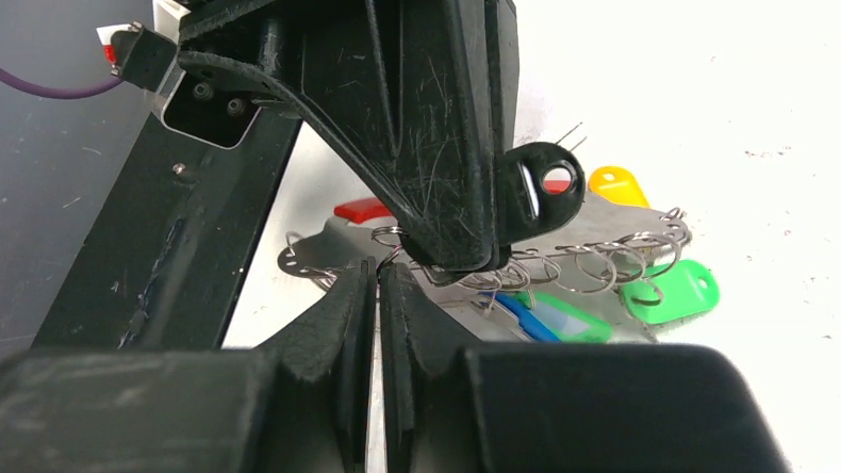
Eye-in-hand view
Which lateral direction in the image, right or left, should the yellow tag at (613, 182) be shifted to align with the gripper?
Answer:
left
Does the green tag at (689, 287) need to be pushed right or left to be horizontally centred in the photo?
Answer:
left
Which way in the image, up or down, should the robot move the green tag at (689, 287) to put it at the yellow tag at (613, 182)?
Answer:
up
